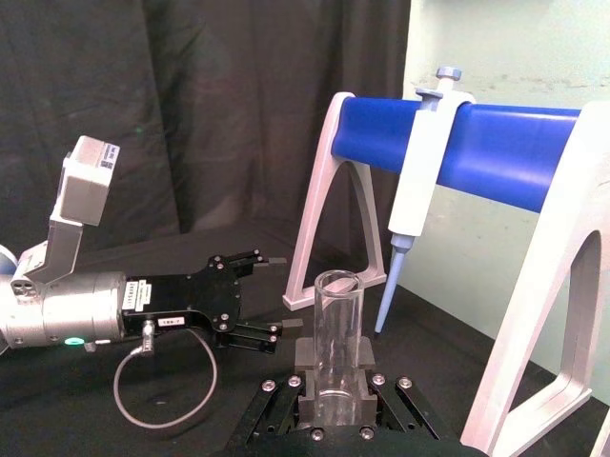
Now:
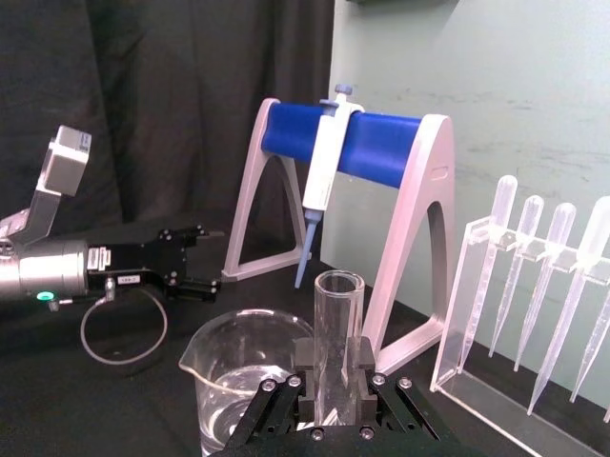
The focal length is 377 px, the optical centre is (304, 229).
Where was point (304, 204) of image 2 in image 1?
[391, 226]
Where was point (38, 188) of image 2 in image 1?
[53, 217]
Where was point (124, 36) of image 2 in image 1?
[180, 32]
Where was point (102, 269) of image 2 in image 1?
[140, 310]
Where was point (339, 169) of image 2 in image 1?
[438, 182]
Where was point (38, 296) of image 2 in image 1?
[66, 341]
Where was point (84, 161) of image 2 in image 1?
[105, 181]
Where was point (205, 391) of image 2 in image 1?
out of view
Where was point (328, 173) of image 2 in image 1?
[426, 189]
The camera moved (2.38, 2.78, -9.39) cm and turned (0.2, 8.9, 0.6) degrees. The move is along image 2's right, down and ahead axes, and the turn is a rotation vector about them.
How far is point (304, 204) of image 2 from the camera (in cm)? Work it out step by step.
Same point in image 1: (391, 226)
Lens distortion: small
Without the rotation = (391, 226) rotated by (-0.2, -8.9, -0.6) degrees = (331, 227)
Disparity in x = 331 - 304 = 27 px
Pixels from centre = 331 - 304 = 27 px
Depth = (focal length * move right - pixels from centre * move ahead) / disparity = (377 * 2.38 - 27 * (-9.39)) / 27 = (897.26 - (-253.53)) / 27 = 1150.79 / 27 = 42.6 cm
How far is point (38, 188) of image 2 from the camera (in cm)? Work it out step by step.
Same point in image 1: (53, 217)
Lens distortion: small
Without the rotation = (53, 217) rotated by (-0.2, -8.9, -0.6) degrees = (-42, 220)
Disparity in x = -42 - 38 = -80 px
Pixels from centre = -42 - 304 = -346 px
Depth = (focal length * move right - pixels from centre * move ahead) / disparity = (377 * 2.38 - (-346) * (-9.39)) / (-80) = (897.26 - 3248.94) / (-80) = -2351.68 / (-80) = 29.4 cm
